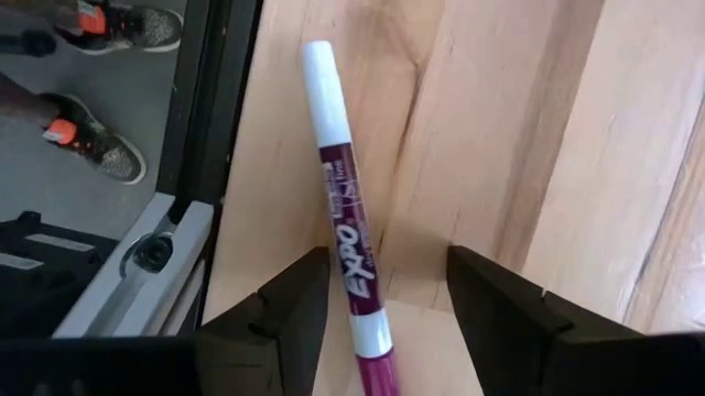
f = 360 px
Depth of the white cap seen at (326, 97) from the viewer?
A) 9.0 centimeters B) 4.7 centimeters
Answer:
A)
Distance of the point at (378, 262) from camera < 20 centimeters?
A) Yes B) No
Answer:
A)
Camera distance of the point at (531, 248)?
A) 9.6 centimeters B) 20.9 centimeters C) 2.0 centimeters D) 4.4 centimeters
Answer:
A)
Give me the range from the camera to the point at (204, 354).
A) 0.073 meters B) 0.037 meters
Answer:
B)
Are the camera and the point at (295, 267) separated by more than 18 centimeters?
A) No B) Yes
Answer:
A)
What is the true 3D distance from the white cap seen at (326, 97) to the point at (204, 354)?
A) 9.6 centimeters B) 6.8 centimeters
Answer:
B)
